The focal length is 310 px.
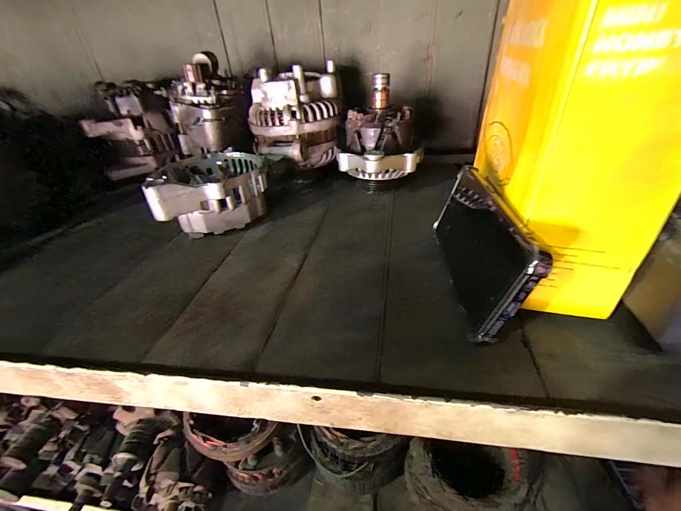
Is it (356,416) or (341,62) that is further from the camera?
(341,62)

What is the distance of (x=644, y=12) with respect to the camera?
0.442 ft

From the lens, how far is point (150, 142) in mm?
478

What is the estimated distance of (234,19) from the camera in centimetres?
51.7

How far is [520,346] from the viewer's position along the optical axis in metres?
0.21

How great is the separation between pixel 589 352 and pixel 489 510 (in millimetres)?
233

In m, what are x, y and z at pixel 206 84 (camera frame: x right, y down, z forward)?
(-0.181, -0.231, 0.419)

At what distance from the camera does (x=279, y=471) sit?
1.315 ft

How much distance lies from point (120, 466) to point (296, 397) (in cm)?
33.4

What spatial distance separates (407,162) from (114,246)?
511mm

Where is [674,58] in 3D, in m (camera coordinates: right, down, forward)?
(0.150, -0.089, 0.140)

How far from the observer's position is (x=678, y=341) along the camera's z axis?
172mm

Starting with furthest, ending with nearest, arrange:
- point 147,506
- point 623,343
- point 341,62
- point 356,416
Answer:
1. point 341,62
2. point 147,506
3. point 623,343
4. point 356,416

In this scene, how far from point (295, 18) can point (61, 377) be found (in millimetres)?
561

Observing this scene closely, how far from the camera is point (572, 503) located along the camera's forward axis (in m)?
0.39

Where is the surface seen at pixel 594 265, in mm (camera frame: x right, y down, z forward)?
(167, 7, 203)

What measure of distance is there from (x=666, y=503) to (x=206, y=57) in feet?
2.39

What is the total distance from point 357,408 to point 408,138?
0.34 m

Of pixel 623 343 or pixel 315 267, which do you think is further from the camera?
pixel 315 267

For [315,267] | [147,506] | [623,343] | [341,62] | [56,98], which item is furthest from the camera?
[56,98]

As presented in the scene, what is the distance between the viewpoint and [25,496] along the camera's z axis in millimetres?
421

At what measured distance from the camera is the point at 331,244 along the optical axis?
1.120ft
